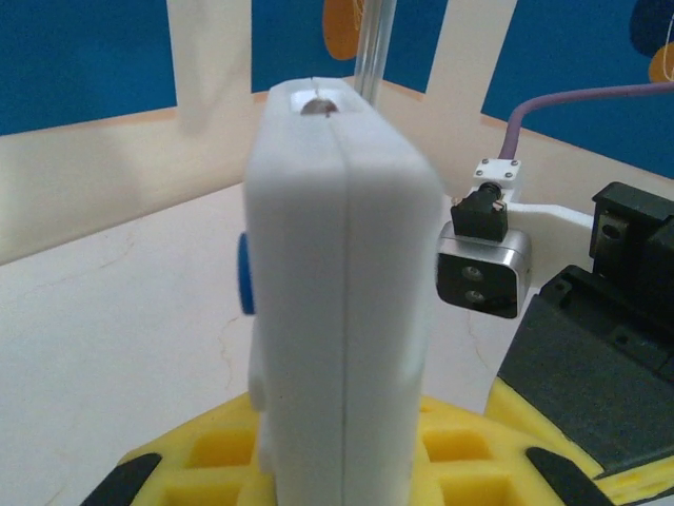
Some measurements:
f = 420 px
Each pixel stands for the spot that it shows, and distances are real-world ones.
### Tell me how far it is between pixel (x=355, y=208) and pixel (x=107, y=380).
~39.4 centimeters

### I need to know which is nearer the camera, pixel (x=475, y=95) or pixel (x=57, y=467).
pixel (x=57, y=467)

### distance camera pixel (x=355, y=208)
~4.0 centimeters

### Find the distance between pixel (x=321, y=25) and the camera.
~67.6 centimeters

### Pixel (x=526, y=71) or pixel (x=107, y=380): which one is nearer the camera?
pixel (x=107, y=380)

